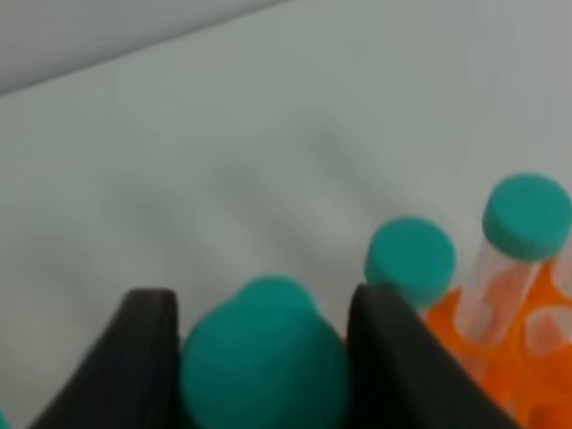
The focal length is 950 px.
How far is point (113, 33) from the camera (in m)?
0.416
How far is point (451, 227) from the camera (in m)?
0.371
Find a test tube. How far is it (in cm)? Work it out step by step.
Pixel: (261, 385)
Endpoints: (179, 385), (349, 385)
Size in the image = 349 − 179 = 170 px
Real size ≈ 1.9 cm
Distance from the camera = focal length × real size ÷ size in the image = 950 × 1.9 ÷ 170 = 10.6 cm
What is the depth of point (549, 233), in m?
0.228
